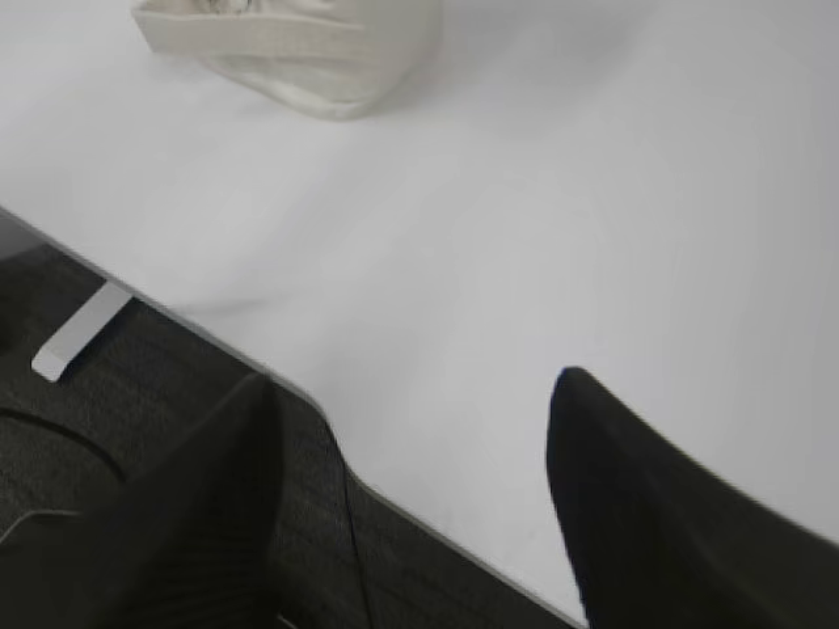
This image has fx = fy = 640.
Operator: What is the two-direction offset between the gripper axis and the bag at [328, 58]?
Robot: Left by 48 millimeters; up by 39 millimeters
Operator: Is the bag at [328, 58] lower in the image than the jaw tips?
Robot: No
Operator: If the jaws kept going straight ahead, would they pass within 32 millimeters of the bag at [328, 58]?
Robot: No
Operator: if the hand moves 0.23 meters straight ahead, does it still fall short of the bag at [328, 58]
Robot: Yes
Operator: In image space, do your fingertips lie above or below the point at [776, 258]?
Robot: Below
